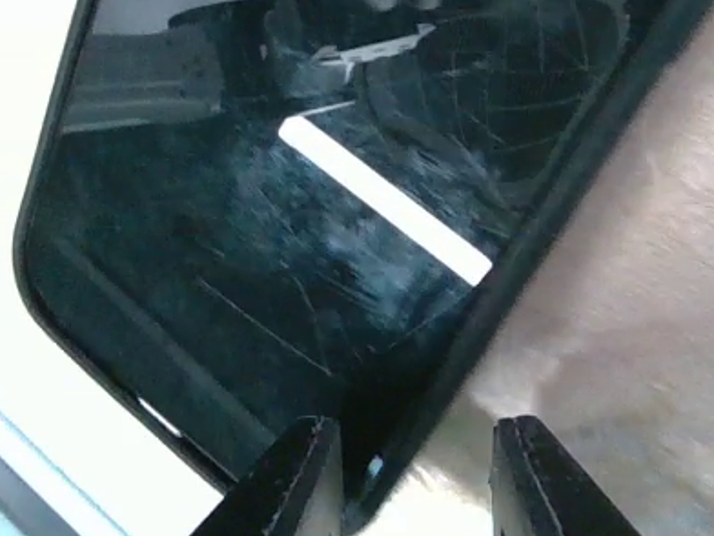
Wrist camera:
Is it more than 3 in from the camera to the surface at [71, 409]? Yes
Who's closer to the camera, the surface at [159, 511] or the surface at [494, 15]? The surface at [494, 15]
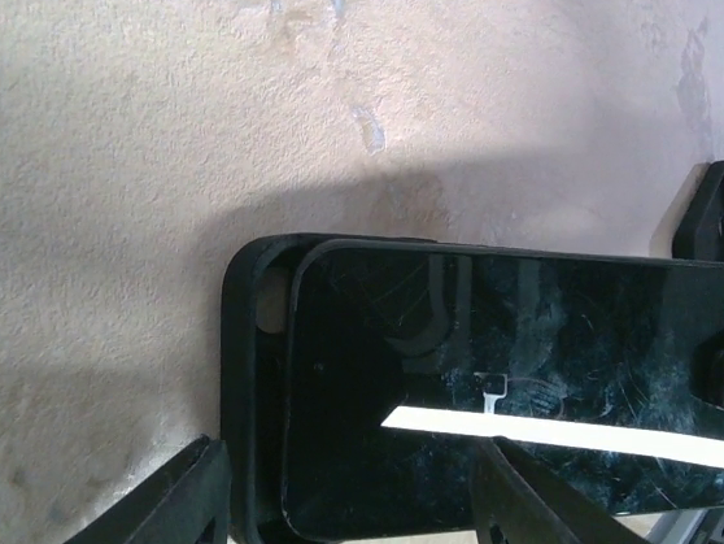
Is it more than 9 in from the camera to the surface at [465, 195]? No
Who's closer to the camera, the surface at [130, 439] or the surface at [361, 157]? The surface at [130, 439]
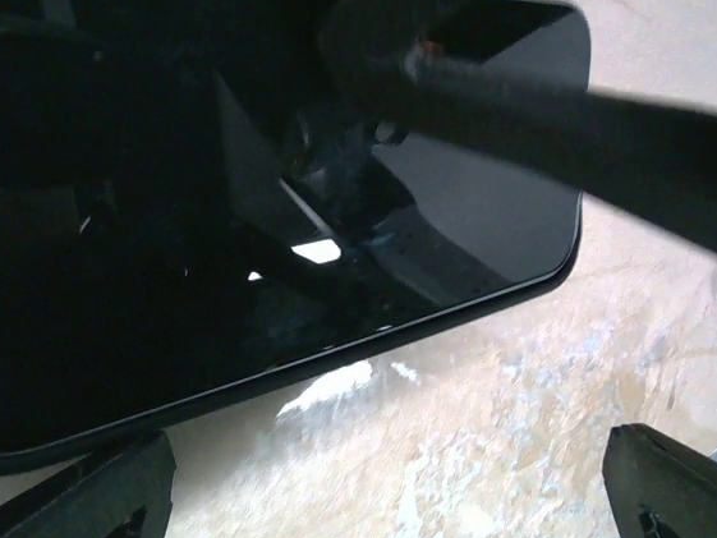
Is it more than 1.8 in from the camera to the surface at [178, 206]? Yes
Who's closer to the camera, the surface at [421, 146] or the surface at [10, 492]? The surface at [10, 492]
